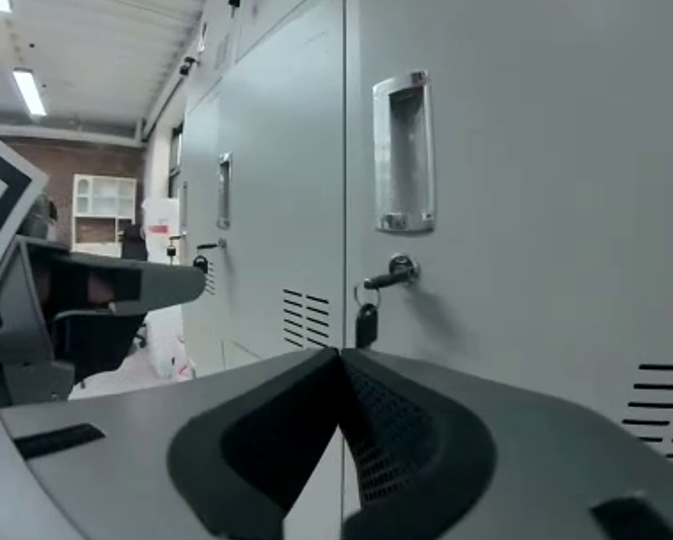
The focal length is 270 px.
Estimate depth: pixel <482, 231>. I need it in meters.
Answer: 0.137 meters
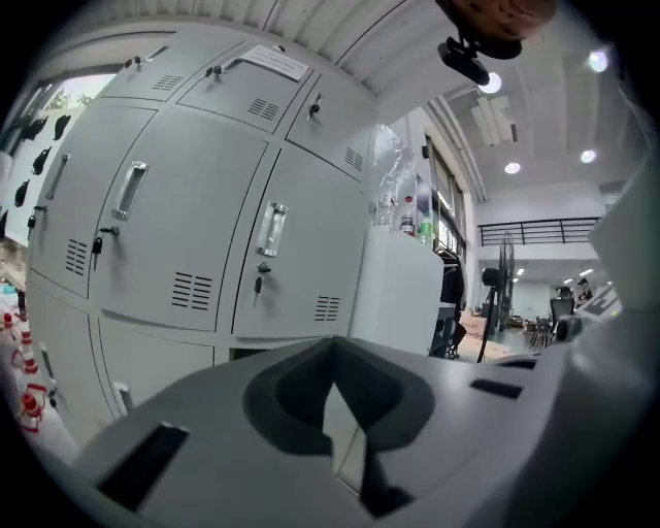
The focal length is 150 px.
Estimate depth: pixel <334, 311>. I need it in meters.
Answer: 0.386 meters
